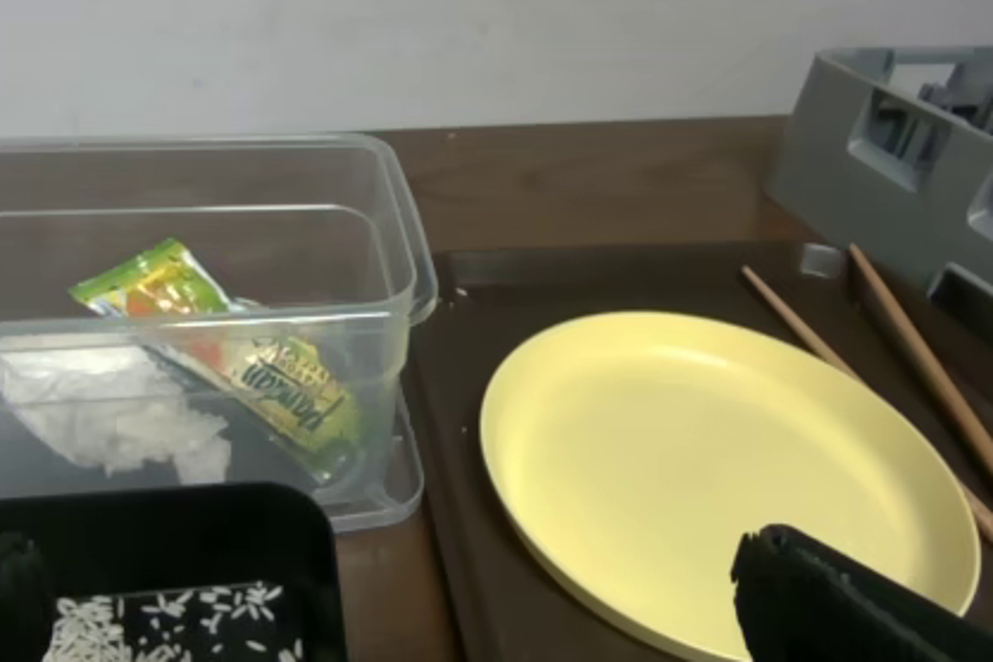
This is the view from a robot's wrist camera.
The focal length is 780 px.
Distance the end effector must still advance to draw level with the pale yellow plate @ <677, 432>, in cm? 21 cm
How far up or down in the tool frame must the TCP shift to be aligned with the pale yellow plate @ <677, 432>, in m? 0.13 m down
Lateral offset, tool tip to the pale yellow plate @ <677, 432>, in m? 0.13 m right
